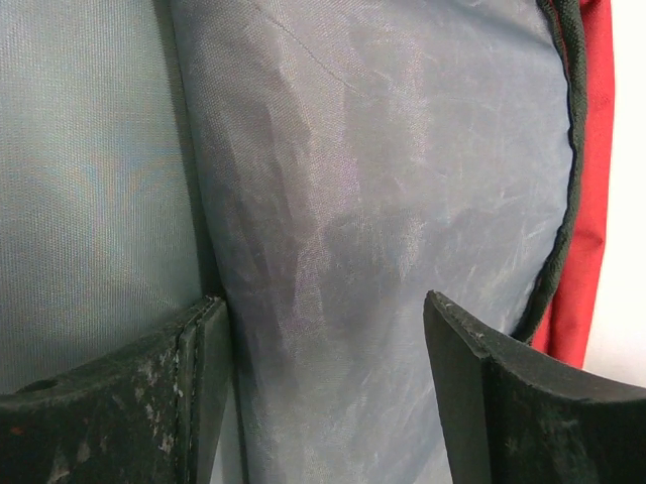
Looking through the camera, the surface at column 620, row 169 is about 41.8 cm away.
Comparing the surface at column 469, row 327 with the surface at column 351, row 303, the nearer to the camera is the surface at column 469, row 327.
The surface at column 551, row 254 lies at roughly 20.9 cm from the camera.
